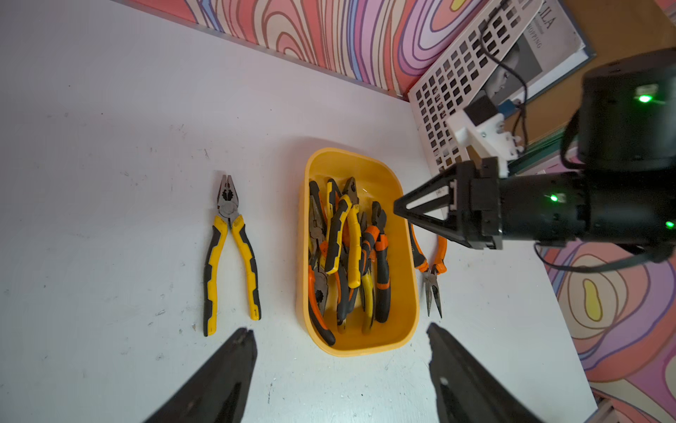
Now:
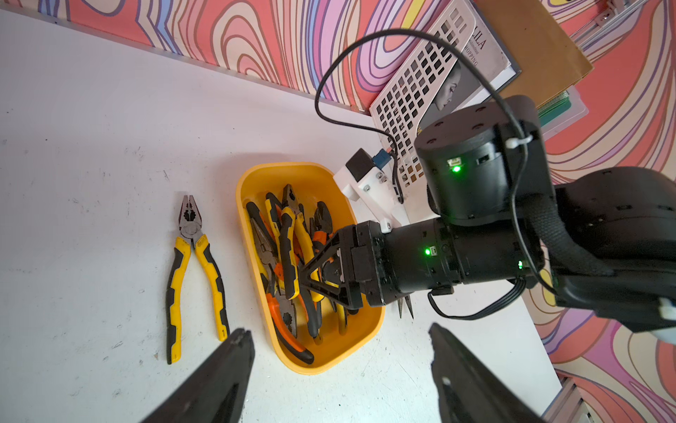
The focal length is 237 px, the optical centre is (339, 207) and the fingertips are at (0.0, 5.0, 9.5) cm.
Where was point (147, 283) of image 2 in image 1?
[187, 257]
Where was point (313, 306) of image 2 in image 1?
[347, 291]
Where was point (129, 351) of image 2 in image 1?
[170, 320]
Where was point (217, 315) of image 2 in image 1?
[250, 295]
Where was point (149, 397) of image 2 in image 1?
[186, 364]
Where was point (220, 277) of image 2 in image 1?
[254, 258]
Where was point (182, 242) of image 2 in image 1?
[220, 221]
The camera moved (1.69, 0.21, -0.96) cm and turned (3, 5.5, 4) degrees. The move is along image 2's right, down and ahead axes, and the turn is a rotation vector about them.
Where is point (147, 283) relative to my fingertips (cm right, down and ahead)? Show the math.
In image 1: (187, 257)
Lens distortion: small
Corrected for the turn = (187, 257) rotated by (-3, -5.5, -4) degrees = (155, 286)
Shift in x = 155 - 147 = 8 px, too small to triangulate
Estimated depth ≈ 25.8 cm
Right of the camera ≈ -21.0 cm
Down from the camera ≈ 7.7 cm
Offset = (right, down, depth) - fingertips = (-21.0, 7.7, 25.8) - (0.0, 5.0, 9.5) = (-21.0, 2.7, 16.3) cm
Between the fingers? no
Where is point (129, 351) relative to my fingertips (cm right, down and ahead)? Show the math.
In image 1: (170, 320)
Lens distortion: small
Corrected for the turn = (170, 320) rotated by (-3, -5.5, -4) degrees = (137, 359)
Shift in x = 137 - 129 = 8 px, too small to triangulate
Estimated depth ≈ 23.1 cm
Right of the camera ≈ -20.6 cm
Down from the camera ≈ 13.2 cm
Offset = (right, down, depth) - fingertips = (-20.6, 13.2, 23.1) - (0.0, 5.0, 9.5) = (-20.6, 8.2, 13.6) cm
Between the fingers? no
